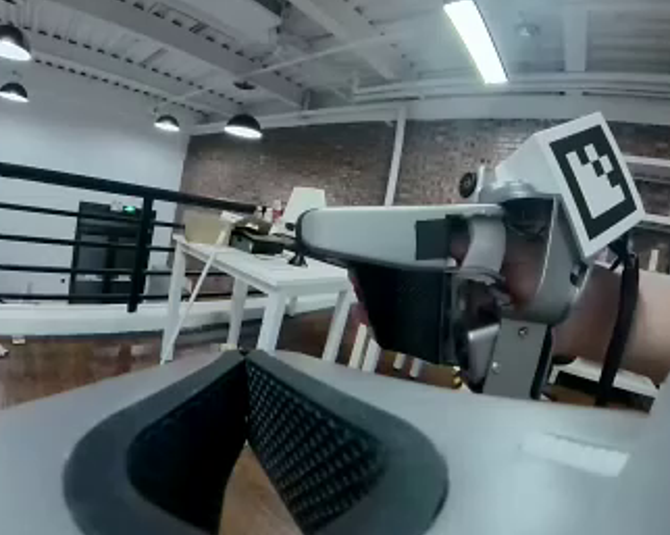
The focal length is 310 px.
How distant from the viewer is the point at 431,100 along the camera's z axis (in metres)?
3.78

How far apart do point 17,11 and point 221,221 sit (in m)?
4.65

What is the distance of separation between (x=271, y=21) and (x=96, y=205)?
5895 millimetres

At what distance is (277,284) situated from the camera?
44.92 inches

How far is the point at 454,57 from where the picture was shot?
10.649ft

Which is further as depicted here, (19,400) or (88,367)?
(88,367)

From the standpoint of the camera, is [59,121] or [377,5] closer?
[377,5]

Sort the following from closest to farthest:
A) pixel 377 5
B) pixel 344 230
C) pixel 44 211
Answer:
1. pixel 344 230
2. pixel 44 211
3. pixel 377 5

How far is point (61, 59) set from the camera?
2937 mm

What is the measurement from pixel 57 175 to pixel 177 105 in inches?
259.23

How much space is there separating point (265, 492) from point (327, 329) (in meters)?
1.94

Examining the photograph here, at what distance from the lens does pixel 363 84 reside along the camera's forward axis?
394.2 centimetres

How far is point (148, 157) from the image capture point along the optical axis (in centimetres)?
625.0

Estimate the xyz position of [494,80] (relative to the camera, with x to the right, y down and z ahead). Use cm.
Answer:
(150.4, -154.2, 248.4)

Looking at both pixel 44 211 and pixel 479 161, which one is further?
pixel 479 161

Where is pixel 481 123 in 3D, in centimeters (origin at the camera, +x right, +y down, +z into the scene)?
(181.3, -158.9, 351.2)

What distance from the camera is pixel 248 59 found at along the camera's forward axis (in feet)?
12.21

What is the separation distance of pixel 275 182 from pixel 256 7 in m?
3.41

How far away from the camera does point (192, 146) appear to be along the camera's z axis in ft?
22.84

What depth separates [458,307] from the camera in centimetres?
20.2

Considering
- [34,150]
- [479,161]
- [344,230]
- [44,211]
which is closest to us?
[344,230]

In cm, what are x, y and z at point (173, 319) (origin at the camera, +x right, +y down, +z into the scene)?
(-89.8, 33.2, 166.0)

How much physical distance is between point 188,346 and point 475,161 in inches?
139.59
